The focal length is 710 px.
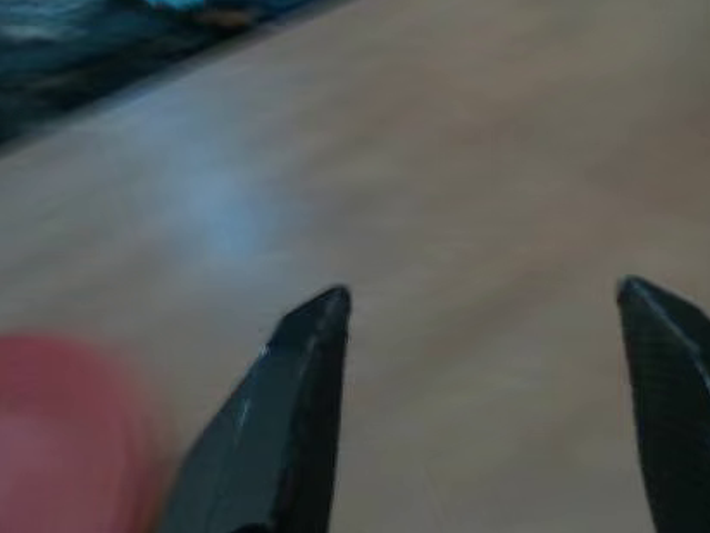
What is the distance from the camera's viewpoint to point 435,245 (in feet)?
1.140

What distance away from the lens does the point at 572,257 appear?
1.029 feet

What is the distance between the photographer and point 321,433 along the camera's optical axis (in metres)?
0.087

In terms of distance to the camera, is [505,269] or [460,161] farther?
[460,161]

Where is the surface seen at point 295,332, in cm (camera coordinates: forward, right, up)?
(9.5, -0.7, -0.8)

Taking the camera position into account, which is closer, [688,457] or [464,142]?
[688,457]

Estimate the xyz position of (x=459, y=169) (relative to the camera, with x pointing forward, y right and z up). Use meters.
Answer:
(0.393, 0.059, 0.054)

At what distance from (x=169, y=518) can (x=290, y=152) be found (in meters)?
0.399

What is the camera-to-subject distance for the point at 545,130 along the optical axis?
400 mm

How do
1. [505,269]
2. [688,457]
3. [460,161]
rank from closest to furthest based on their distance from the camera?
[688,457], [505,269], [460,161]

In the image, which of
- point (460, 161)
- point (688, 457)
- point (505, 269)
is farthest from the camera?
point (460, 161)

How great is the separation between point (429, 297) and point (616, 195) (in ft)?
0.353

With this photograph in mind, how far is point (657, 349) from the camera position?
92 millimetres

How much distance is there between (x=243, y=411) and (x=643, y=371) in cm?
5.6

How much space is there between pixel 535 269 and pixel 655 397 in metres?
0.226

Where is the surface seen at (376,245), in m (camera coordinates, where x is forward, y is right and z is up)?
(0.361, 0.012, 0.011)

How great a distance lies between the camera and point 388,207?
1.260 feet

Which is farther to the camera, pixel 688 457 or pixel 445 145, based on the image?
pixel 445 145

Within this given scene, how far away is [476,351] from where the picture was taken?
0.287m

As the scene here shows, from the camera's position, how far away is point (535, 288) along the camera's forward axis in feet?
1.003

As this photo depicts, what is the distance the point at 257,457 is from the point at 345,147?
38.2 centimetres

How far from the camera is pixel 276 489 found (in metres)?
0.072

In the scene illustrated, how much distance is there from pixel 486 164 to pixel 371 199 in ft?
0.220
